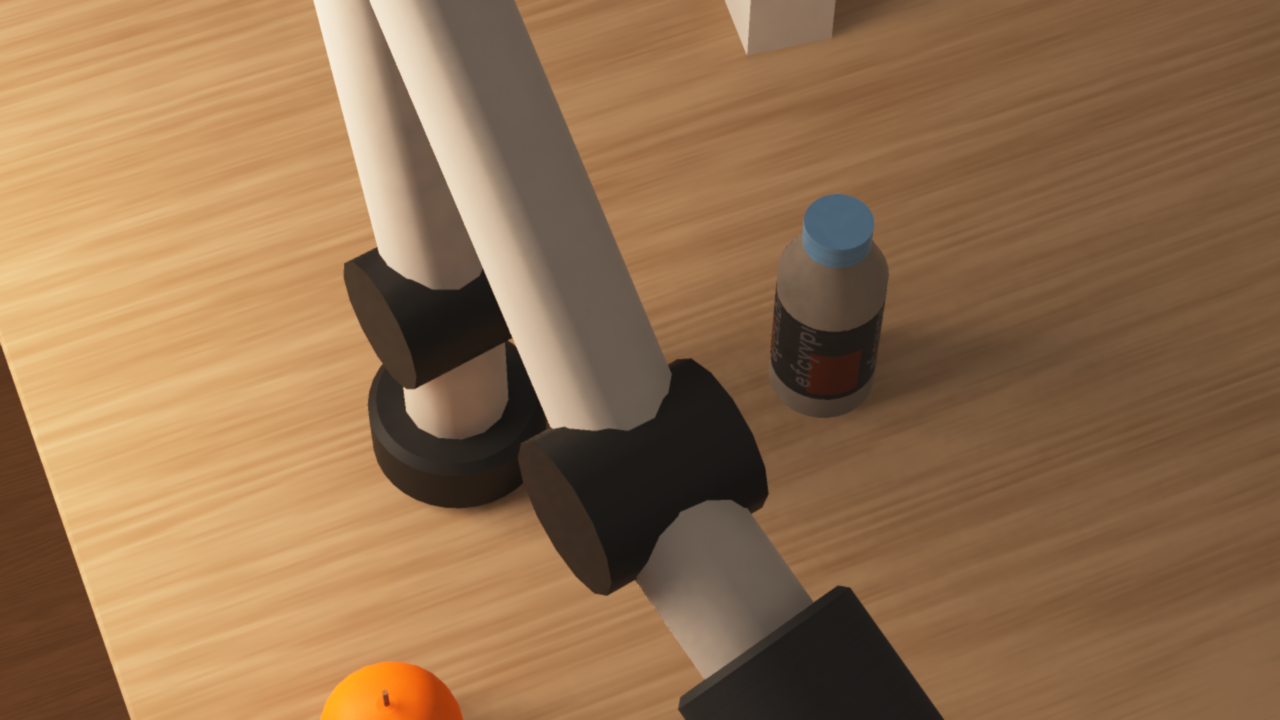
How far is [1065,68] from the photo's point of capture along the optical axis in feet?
4.278

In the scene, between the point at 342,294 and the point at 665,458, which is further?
the point at 342,294

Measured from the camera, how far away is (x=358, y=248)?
123.5 cm

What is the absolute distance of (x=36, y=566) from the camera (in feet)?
6.564

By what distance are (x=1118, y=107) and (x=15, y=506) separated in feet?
3.504

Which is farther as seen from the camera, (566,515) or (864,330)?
(864,330)

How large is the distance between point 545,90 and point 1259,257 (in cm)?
48.6

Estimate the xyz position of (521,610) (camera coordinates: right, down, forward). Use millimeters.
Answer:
(-52, 109, 1124)

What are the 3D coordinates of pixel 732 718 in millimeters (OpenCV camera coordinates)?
(31, 120, 862)

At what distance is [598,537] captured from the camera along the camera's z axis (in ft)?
2.837

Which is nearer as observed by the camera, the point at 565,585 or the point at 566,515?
the point at 566,515

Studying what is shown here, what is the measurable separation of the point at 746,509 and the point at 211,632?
1.052 feet

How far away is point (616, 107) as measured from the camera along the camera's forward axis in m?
1.287

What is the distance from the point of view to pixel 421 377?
1.061 meters

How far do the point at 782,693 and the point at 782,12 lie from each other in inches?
20.36

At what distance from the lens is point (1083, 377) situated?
1197mm

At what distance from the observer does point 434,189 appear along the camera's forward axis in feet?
3.332
